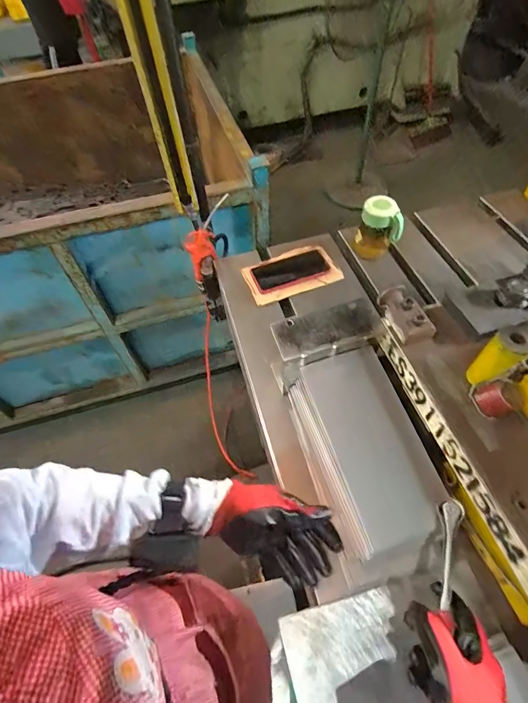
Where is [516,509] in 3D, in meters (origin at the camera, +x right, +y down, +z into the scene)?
(0.285, 0.178, 0.440)

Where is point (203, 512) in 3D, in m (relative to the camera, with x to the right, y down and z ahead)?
(-0.067, 0.174, 0.411)

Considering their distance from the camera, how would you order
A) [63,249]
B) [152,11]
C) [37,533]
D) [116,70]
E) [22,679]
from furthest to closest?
[116,70], [63,249], [152,11], [37,533], [22,679]

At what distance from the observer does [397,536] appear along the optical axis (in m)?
0.514

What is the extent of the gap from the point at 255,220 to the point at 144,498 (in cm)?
88.3

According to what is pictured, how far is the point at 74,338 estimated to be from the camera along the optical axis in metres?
1.265

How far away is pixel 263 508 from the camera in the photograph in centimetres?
42.4

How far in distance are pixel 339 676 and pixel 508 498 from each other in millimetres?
287

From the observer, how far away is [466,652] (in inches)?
14.73

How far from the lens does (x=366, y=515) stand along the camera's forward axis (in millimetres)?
554

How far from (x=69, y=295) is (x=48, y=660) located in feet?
3.763

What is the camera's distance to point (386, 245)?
806mm

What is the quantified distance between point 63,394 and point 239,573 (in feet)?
3.386

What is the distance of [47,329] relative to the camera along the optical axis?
1234 mm

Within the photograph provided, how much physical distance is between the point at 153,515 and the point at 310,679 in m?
0.285

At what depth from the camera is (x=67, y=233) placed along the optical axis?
95.2 cm

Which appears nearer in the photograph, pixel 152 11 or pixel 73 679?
pixel 73 679

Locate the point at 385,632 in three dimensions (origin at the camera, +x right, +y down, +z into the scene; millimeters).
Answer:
(148, 344, 482)

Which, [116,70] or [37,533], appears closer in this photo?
[37,533]

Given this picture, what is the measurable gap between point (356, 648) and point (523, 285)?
1.733 feet

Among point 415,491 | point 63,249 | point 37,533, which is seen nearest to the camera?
point 37,533

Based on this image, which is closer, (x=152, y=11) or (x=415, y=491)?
(x=415, y=491)

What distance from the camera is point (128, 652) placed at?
0.862ft
